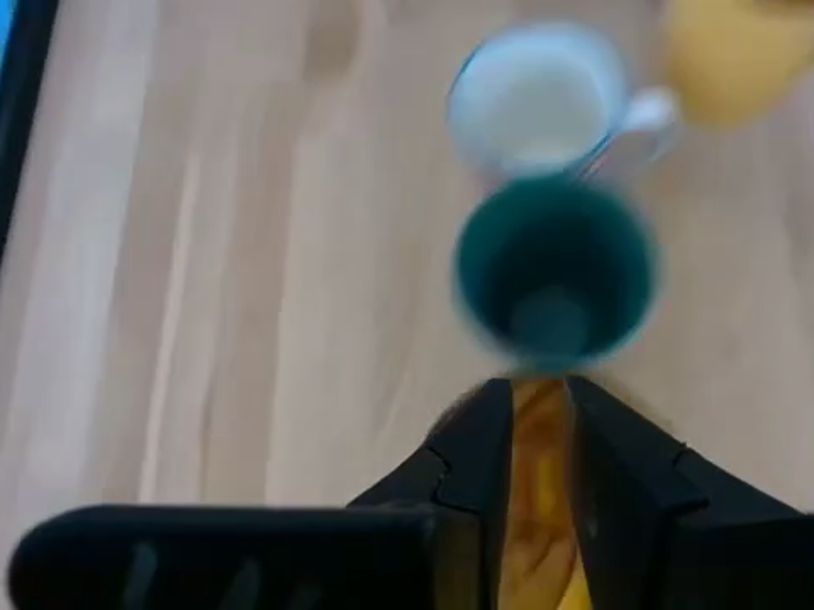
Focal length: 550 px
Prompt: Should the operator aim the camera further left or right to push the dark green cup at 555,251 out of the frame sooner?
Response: Left.

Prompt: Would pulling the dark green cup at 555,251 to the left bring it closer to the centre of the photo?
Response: Yes.

